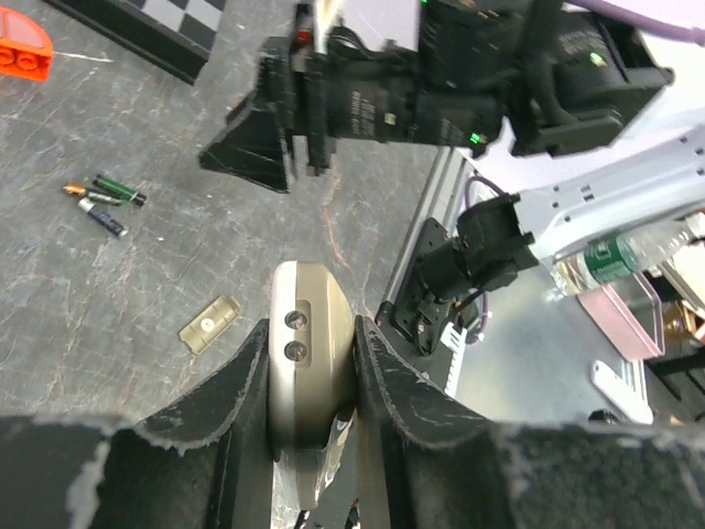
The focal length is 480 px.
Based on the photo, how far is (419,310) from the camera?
56.1 cm

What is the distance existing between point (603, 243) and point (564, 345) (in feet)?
0.578

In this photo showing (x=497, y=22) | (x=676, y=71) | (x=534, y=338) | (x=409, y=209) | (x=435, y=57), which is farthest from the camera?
(x=534, y=338)

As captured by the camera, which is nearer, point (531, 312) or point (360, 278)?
point (360, 278)

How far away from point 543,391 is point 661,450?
2.345 ft

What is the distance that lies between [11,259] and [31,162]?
84mm

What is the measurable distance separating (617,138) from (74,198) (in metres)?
0.386

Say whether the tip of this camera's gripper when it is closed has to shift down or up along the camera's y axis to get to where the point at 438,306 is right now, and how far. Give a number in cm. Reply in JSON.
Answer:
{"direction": "down", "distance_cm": 3.3}

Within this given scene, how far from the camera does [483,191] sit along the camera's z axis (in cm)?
81.9

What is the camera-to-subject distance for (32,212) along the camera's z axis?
33.5cm

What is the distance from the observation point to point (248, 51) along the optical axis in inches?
22.48

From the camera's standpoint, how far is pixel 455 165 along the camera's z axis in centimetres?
79.4

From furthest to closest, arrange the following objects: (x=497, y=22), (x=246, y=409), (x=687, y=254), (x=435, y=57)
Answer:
(x=687, y=254) → (x=435, y=57) → (x=497, y=22) → (x=246, y=409)

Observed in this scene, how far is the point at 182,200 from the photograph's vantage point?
425mm

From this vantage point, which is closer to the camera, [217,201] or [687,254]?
[217,201]

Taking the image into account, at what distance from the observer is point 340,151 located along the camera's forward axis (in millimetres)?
609

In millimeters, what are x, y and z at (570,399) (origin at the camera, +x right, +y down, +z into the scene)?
(321, 201, 725)

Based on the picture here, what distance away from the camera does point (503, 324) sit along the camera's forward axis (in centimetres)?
69.2

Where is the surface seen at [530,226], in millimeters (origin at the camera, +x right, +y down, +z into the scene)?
(176, -38, 485)

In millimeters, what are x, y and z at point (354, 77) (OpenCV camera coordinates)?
(0, -115, 295)

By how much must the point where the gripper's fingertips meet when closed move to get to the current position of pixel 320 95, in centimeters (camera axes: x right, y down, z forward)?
(-0.8, -12.2, 14.0)

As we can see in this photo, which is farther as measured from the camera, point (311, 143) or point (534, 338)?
point (534, 338)

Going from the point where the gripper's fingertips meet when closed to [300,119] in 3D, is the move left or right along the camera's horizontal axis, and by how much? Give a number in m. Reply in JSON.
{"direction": "left", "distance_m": 0.022}

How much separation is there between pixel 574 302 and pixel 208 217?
27.29 inches

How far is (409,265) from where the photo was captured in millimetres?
596

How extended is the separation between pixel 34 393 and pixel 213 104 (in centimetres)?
33.2

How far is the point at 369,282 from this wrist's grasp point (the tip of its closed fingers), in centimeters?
39.6
